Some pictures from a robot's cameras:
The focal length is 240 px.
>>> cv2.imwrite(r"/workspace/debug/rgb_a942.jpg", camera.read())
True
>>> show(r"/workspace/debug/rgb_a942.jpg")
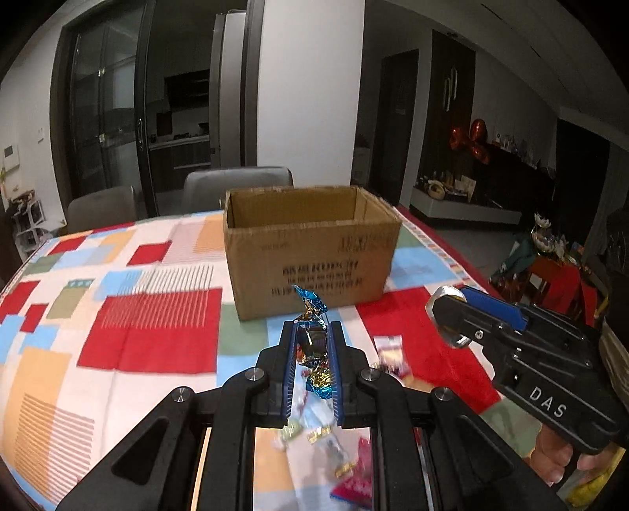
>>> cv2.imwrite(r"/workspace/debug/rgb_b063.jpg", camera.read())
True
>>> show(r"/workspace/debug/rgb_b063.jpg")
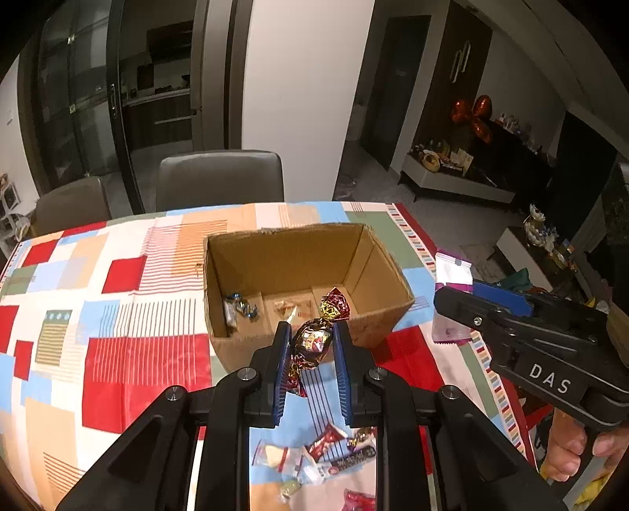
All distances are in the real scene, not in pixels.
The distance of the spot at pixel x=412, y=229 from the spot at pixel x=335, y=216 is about 22.4 centimeters.
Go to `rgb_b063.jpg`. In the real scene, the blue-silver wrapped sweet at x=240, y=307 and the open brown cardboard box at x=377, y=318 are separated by 21.8 centimeters, point to point.
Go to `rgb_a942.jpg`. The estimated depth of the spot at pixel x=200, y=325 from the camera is 32.9 centimeters.
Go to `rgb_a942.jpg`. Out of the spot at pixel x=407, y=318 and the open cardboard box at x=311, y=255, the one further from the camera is the spot at pixel x=407, y=318.
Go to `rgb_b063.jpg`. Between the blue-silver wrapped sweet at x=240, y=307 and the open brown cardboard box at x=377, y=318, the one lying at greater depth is the blue-silver wrapped sweet.
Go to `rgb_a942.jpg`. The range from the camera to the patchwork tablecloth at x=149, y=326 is 31.3 centimeters.
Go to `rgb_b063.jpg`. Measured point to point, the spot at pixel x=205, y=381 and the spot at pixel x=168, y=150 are 313.8 centimeters apart.
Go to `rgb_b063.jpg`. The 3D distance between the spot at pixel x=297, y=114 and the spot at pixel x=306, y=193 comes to 53.8 centimeters.
